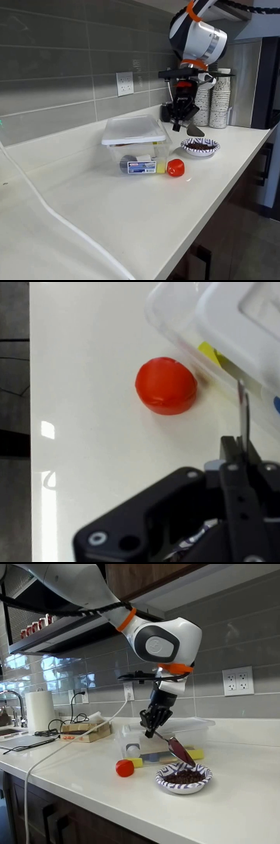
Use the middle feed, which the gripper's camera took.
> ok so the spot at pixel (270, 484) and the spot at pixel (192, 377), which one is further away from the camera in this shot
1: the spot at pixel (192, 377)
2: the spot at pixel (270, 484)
1: the spot at pixel (192, 377)
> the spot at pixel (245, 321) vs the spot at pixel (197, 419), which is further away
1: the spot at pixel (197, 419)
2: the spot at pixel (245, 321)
1: the spot at pixel (197, 419)
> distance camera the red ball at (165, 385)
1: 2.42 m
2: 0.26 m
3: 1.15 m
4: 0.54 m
2: 0.26 m
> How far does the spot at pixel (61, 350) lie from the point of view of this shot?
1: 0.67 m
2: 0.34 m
2: 0.34 m
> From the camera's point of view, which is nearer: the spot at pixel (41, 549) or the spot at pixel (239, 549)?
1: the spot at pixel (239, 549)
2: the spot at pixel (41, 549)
1: the spot at pixel (239, 549)
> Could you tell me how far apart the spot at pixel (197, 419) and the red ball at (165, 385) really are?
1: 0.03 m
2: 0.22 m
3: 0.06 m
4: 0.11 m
3: 0.06 m
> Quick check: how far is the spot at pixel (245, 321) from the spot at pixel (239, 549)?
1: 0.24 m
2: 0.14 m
2: 0.14 m
